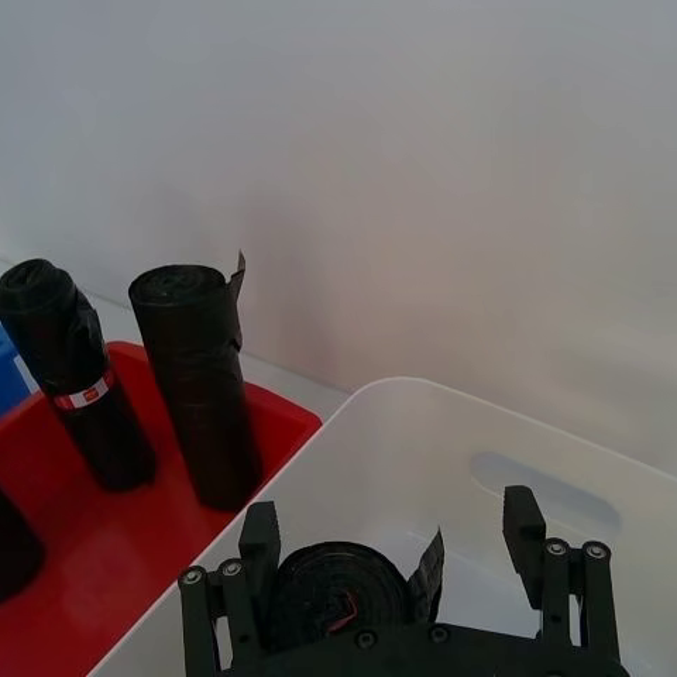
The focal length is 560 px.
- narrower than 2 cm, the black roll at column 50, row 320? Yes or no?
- no
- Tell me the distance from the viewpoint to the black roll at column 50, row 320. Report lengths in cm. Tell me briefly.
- Its depth is about 28.0 cm.
